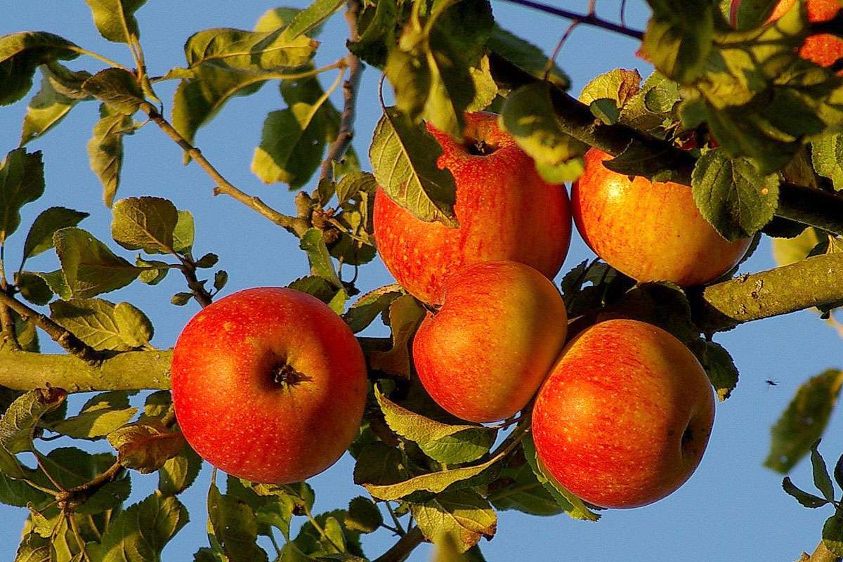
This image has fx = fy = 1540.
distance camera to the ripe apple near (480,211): 59.0 cm
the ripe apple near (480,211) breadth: 7.5 cm
